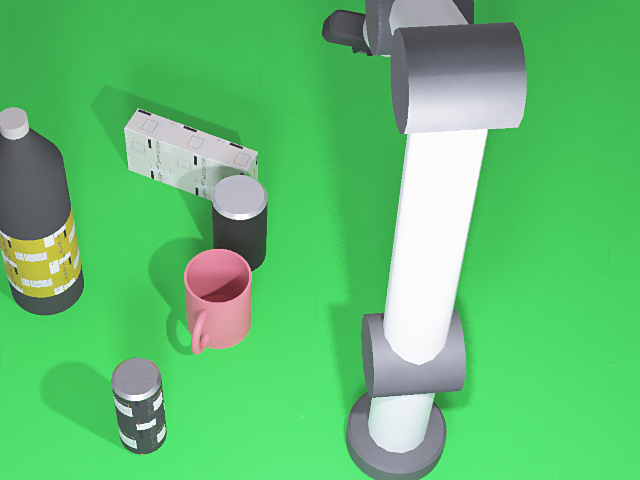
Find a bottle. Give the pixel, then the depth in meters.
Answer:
[36, 220], 1.463 meters

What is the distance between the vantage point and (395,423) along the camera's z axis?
1.439m

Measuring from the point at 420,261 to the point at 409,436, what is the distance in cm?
31.7

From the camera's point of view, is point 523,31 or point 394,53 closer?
point 394,53

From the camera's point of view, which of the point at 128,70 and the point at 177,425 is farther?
the point at 128,70

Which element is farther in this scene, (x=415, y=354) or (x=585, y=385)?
(x=585, y=385)

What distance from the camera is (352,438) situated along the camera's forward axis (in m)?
1.501

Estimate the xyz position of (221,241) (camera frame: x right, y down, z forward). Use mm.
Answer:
(-118, 2, 1615)

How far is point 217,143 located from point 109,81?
0.817 ft

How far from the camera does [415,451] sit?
1495 mm

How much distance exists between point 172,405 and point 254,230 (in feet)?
0.742

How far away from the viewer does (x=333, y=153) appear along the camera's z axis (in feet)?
5.848

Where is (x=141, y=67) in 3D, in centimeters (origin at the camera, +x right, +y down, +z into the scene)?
(-24.6, -23.8, 185.5)

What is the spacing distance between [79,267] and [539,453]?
581 mm

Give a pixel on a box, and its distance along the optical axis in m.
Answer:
(184, 154), 1.672 m

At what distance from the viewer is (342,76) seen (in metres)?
1.863

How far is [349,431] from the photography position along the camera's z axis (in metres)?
1.508

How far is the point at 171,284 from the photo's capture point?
1.650 m

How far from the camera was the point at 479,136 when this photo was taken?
1.101 metres
